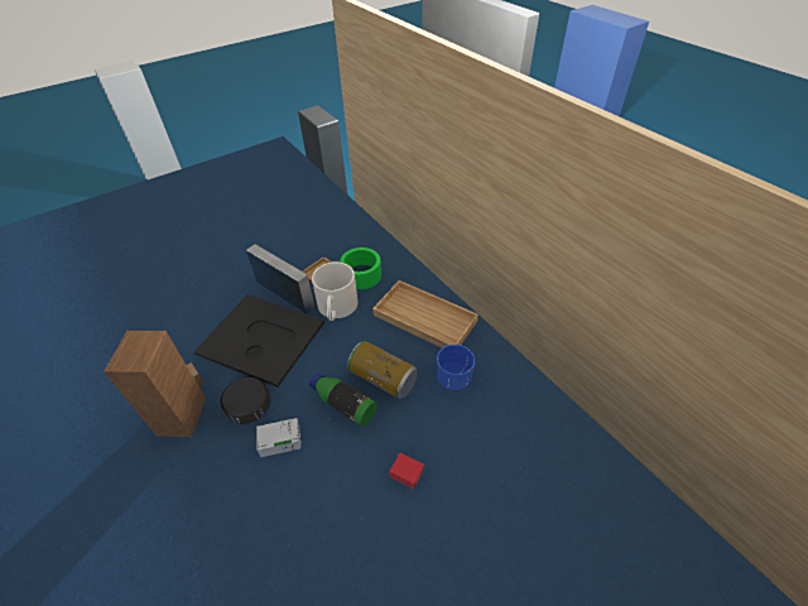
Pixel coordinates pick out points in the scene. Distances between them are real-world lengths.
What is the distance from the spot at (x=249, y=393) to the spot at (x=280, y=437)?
112 mm
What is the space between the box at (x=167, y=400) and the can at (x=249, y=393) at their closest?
42 mm
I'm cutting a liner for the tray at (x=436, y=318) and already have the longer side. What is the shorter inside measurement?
96 mm
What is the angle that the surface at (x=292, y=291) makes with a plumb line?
0°
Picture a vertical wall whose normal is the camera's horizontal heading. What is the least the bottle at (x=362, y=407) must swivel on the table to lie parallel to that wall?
35°
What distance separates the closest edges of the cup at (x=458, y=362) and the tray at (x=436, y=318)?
18 mm
